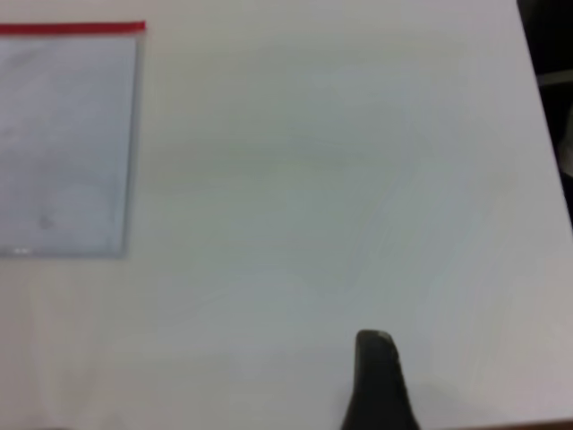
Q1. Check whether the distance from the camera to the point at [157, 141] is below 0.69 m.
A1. Yes

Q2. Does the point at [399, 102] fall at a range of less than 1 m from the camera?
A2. Yes

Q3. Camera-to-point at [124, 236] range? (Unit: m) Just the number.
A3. 0.487

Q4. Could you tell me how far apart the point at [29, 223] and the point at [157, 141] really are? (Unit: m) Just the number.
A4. 0.135

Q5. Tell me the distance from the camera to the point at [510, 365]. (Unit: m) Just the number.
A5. 0.451

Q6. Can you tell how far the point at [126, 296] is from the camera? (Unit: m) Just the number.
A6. 0.472

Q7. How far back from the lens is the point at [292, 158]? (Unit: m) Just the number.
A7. 0.507

